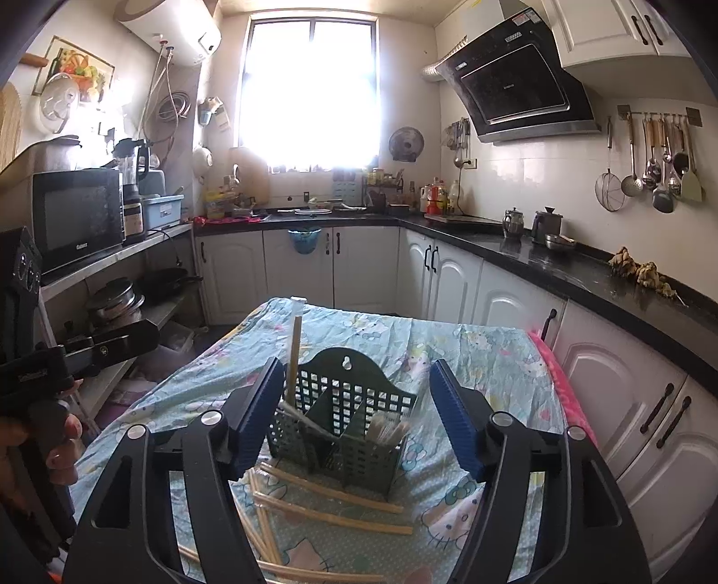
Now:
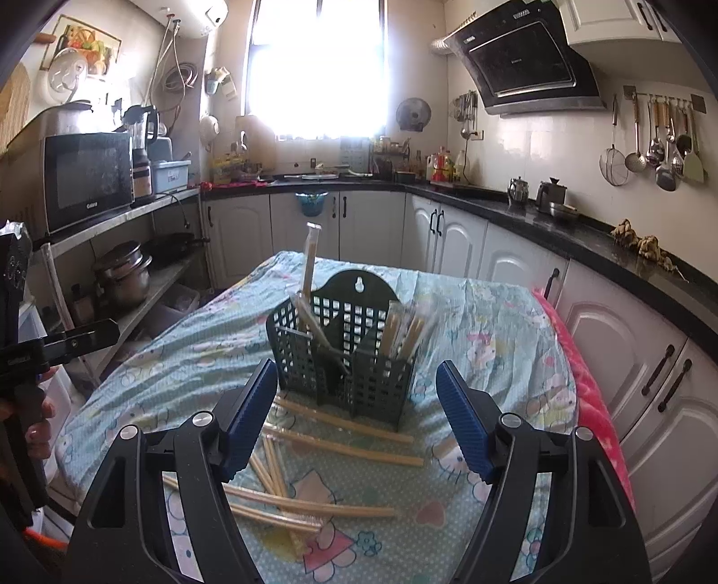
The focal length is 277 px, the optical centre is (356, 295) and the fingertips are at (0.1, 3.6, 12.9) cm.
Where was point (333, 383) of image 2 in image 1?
[323, 455]
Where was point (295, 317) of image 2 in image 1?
[283, 390]
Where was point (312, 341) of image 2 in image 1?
[299, 423]
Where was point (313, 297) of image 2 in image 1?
[301, 371]
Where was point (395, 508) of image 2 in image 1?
[384, 575]
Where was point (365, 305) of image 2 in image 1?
[353, 382]
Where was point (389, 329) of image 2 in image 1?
[376, 421]
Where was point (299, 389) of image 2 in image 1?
[290, 458]
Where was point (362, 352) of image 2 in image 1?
[350, 438]
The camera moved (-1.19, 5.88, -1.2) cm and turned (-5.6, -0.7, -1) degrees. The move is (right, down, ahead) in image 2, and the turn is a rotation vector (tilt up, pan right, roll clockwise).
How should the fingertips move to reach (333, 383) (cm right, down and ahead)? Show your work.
In image 1: (323, 455)
Lens distortion: too large to triangulate
Estimated depth ≈ 32.3 cm
Right of the camera ≈ -2.8 cm
Down from the camera ≈ 10.7 cm
From the fingertips = (right, down, depth) - fingertips = (-2.8, 10.7, 32.3) - (0.1, 3.6, 12.9) = (-2.9, 7.1, 19.4) cm
Would the fingertips close on that exact spot? no
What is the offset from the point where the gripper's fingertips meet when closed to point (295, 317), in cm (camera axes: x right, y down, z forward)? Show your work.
In image 1: (283, 390)
Lens distortion: too large to triangulate
Estimated depth ≈ 35.4 cm
Right of the camera = (x - centre x) × depth / focal length = (295 - 356) × 35.4 / 277 = -7.8 cm
Down from the camera = (y - centre y) × depth / focal length = (317 - 295) × 35.4 / 277 = 2.8 cm
From the fingertips = (right, down, depth) - fingertips = (-7.8, 2.8, 35.4) - (0.1, 3.6, 12.9) = (-7.9, -0.8, 22.5) cm
Would the fingertips close on that exact spot? no
